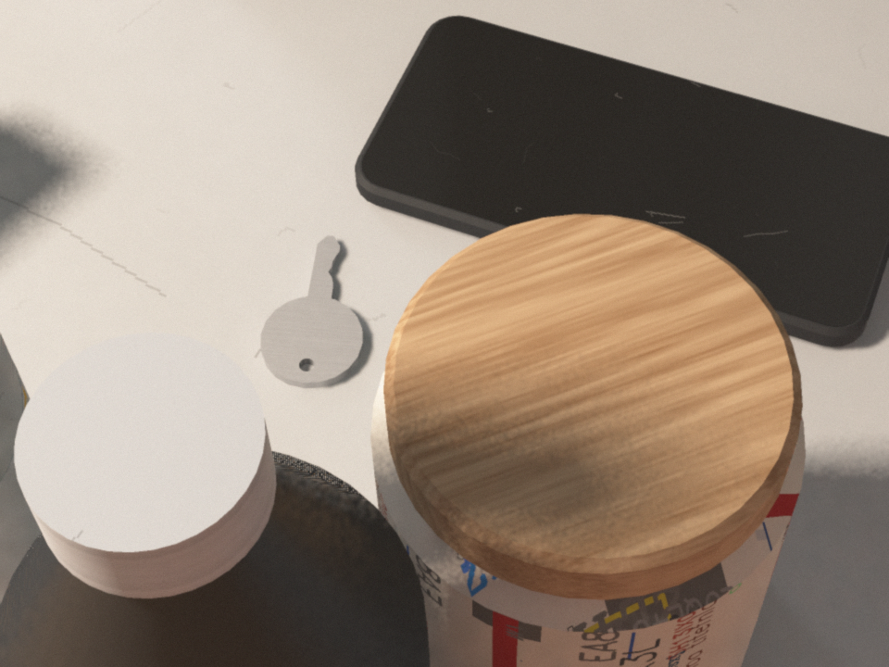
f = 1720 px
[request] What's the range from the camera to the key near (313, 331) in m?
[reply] 0.450 m
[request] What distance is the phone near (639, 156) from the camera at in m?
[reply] 0.473 m
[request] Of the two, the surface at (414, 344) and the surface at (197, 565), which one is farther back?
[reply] the surface at (414, 344)
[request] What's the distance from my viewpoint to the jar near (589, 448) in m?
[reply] 0.308 m
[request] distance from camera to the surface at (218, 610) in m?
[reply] 0.218 m
